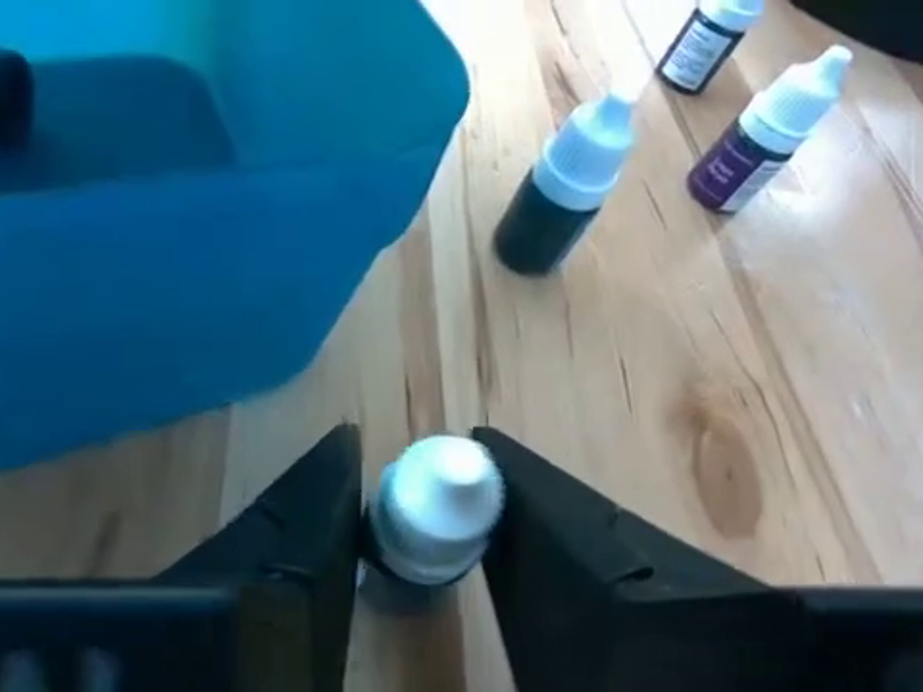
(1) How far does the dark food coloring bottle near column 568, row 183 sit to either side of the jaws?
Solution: 1.3 in right
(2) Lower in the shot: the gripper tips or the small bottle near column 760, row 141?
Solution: the gripper tips
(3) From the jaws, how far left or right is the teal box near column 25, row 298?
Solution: 1.9 in left
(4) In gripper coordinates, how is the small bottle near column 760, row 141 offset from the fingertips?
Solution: 3.8 in right, 2.0 in up and 3.2 in forward
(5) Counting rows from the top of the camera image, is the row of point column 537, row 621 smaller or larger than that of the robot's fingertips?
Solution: larger
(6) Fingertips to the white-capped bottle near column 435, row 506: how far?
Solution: about 1.3 in
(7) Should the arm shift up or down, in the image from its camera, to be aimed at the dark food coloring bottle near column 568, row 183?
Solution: up
